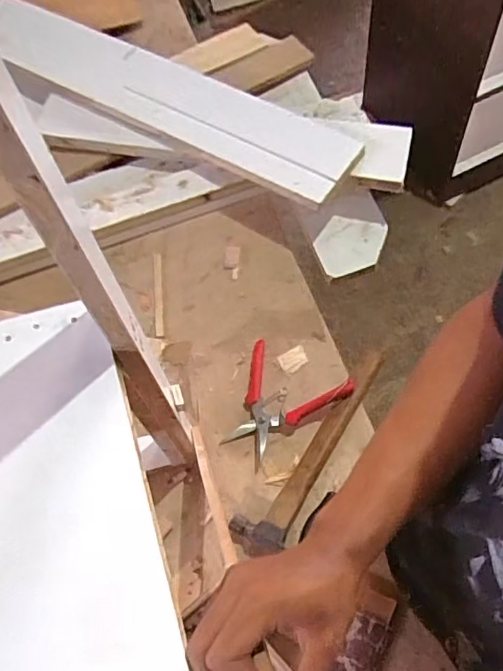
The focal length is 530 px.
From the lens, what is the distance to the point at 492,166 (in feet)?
5.362

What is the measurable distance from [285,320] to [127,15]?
631 mm

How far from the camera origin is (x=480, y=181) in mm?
1651

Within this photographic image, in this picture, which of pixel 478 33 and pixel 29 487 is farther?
pixel 478 33

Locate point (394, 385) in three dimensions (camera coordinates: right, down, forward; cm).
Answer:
(41.2, 16.9, 146.8)

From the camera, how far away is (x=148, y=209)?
0.854 m

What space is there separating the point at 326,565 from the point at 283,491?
298mm

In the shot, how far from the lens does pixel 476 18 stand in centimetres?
125.2

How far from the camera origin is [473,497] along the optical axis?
14.65 inches

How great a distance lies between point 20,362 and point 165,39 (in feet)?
2.654

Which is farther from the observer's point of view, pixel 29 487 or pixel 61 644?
pixel 29 487

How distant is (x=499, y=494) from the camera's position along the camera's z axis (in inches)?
13.77

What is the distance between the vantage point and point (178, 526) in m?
0.647

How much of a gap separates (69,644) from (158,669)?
2.47 inches

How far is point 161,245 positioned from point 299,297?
0.736 feet

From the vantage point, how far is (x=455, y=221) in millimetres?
1642

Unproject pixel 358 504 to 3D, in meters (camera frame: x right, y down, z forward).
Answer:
(0.083, 0.133, 0.374)

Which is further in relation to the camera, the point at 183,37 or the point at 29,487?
the point at 183,37

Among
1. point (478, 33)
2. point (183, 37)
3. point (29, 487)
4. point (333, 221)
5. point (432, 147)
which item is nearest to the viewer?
point (29, 487)

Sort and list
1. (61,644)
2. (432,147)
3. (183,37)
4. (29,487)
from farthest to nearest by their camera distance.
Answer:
(432,147) → (183,37) → (29,487) → (61,644)

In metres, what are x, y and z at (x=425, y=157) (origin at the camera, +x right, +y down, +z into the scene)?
(0.479, -0.424, 1.557)

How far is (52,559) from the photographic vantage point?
351 millimetres

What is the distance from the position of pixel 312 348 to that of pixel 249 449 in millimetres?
170
